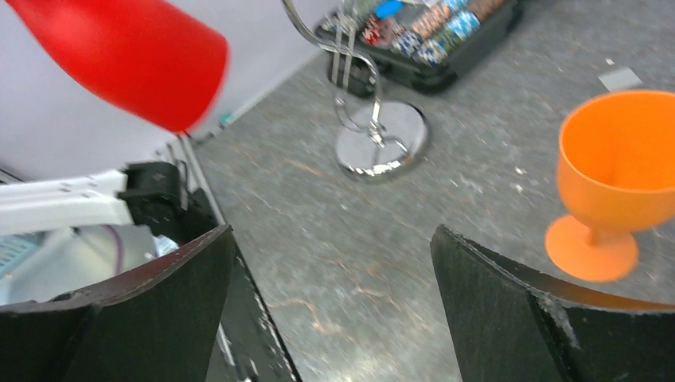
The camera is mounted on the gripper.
On which side of the orange goblet near column 617, row 131, right or left as the camera sees it, should a brace go so it doesn't tip when the gripper pulls it sideways?
a. left
b. right
-> a. left
Splitting the image down the middle and listing items per half, on which half's list, left or right, does the orange foot disc near column 598, row 263 appear?
a. left
b. right
-> b. right
For a person standing where the camera is and facing the same way, which hand, left or right, is farther from the orange foot disc near column 598, row 263?
a. left
b. right
-> a. left
Suppose someone nudged the orange goblet near column 617, row 131 closer to the gripper. In the camera's view, would it shift left or right?
a. right
b. left
-> b. left
